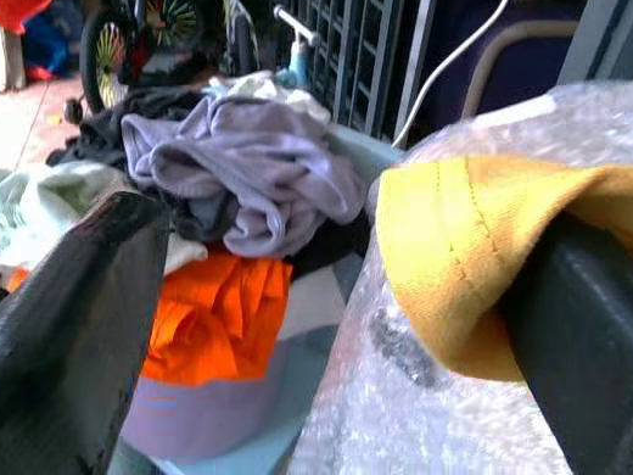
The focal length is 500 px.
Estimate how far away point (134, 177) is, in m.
0.46
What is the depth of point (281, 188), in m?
0.45
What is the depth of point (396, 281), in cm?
8.0
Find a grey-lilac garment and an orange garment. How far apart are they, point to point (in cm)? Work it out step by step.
Grey-lilac garment: at (262, 151), depth ~ 47.6 cm
Orange garment: at (222, 305), depth ~ 42.4 cm
Offset across the image ~ 13.7 cm
Depth offset = 47.6 - 42.4 = 5.2 cm
Total distance = sqrt(offset across the image**2 + depth offset**2) = sqrt(13.7**2 + 5.2**2) = 14.7 cm
